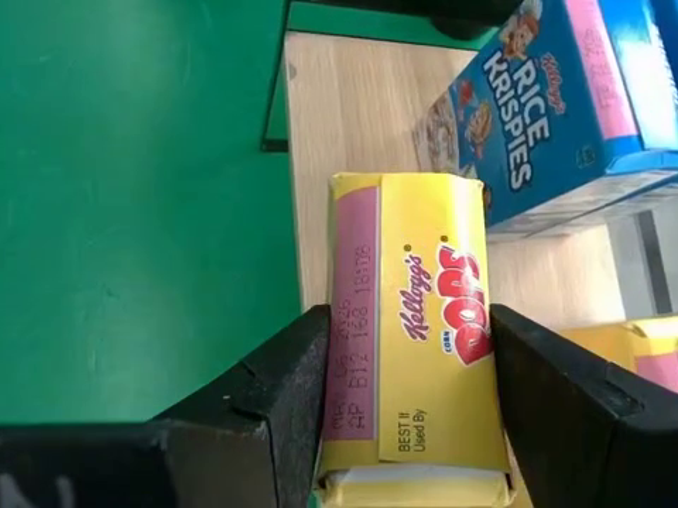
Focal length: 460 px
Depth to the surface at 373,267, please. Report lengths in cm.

Close to 9.4 cm.

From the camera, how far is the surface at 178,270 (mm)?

Approximately 348 mm.

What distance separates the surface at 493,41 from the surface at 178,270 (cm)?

I'd say 26.6 cm.

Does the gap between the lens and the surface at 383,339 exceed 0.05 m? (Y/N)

Y.

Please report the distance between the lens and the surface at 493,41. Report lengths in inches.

7.0 in or so.

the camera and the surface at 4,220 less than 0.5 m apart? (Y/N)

Y.

